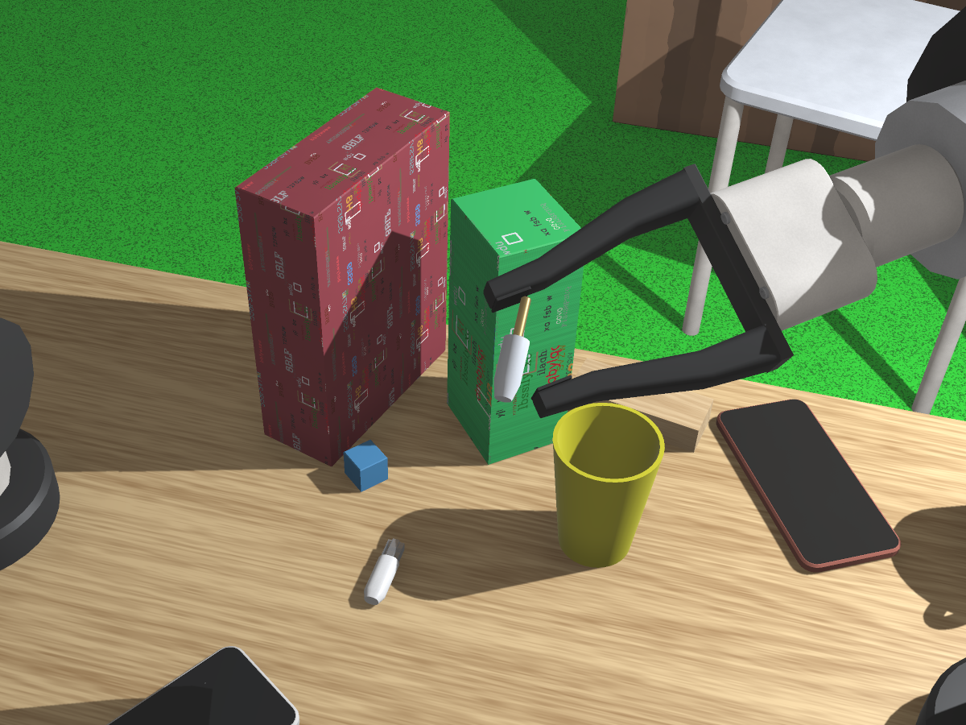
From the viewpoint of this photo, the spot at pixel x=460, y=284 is 0.843 metres away.
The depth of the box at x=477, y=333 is 0.837 metres.
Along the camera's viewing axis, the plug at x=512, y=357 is 0.454 metres out.
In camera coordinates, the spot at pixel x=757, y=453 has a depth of 0.899 metres.
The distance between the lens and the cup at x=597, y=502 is 0.768 metres.
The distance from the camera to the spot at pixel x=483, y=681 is 0.752 metres.
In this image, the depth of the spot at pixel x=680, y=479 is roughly 0.888 metres.
